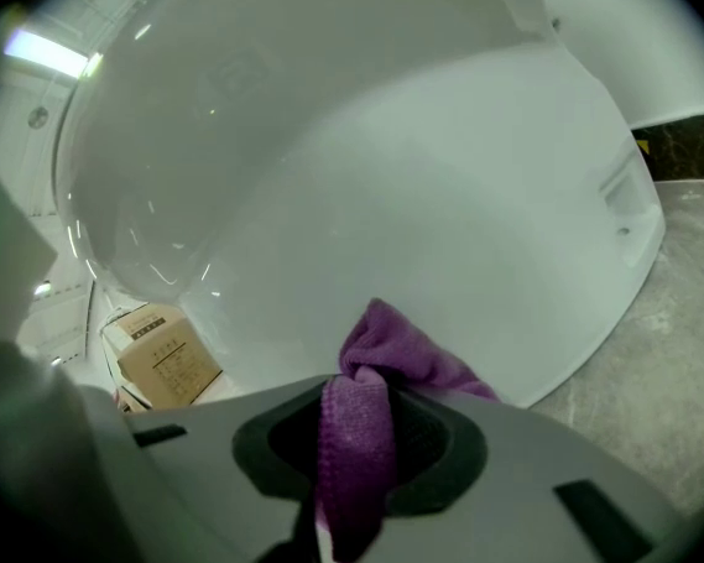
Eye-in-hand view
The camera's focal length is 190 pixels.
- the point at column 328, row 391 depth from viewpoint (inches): 3.1
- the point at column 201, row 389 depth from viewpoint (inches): 35.7
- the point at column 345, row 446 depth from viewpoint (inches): 2.5
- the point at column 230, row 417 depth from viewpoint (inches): 2.0
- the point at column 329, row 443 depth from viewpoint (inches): 2.5
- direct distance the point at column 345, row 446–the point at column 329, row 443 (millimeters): 7
